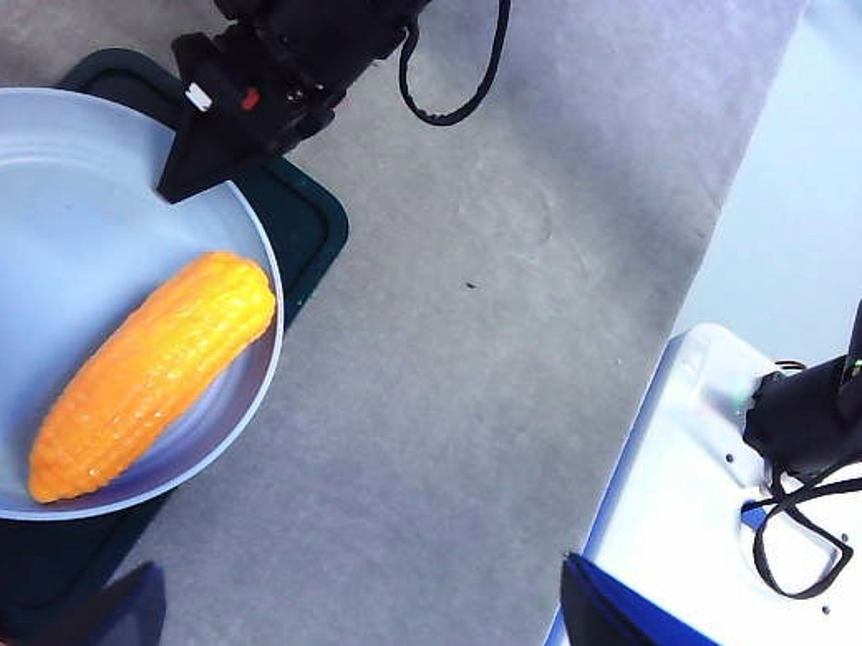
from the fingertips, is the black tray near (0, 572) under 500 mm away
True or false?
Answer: true
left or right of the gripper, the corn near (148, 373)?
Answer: left
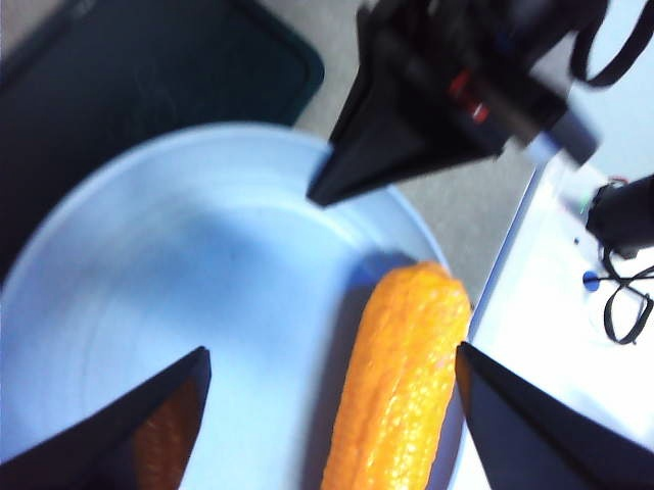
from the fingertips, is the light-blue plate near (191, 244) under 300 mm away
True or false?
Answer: true
